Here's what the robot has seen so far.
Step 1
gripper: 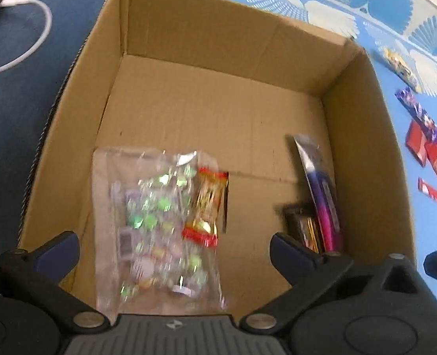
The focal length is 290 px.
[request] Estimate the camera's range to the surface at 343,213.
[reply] Approximately 11.9 in
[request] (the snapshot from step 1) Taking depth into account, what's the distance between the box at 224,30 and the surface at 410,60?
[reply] Approximately 21.2 in
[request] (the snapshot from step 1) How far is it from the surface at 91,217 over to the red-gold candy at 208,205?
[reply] Approximately 4.1 in
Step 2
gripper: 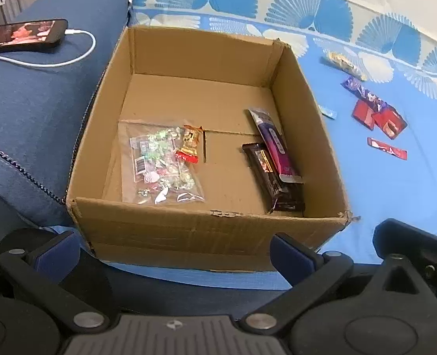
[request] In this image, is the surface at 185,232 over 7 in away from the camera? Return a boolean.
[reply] True
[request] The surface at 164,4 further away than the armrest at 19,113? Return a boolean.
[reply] True
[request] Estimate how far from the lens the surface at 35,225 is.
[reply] Approximately 11.5 in
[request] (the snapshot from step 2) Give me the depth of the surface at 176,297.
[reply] Approximately 13.2 in
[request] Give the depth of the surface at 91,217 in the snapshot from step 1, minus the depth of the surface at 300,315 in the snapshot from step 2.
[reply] 6.8 in
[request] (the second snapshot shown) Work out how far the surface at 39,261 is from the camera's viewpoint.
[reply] Approximately 3.5 in
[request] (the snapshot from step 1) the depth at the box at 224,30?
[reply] Approximately 11.4 in
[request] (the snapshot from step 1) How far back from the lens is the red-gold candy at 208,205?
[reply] Approximately 9.9 in
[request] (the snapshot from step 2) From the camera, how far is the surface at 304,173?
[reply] Approximately 15.5 in
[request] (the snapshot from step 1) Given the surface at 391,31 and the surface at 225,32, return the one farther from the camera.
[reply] The surface at 391,31
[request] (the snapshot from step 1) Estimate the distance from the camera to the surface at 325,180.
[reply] Approximately 11.9 in
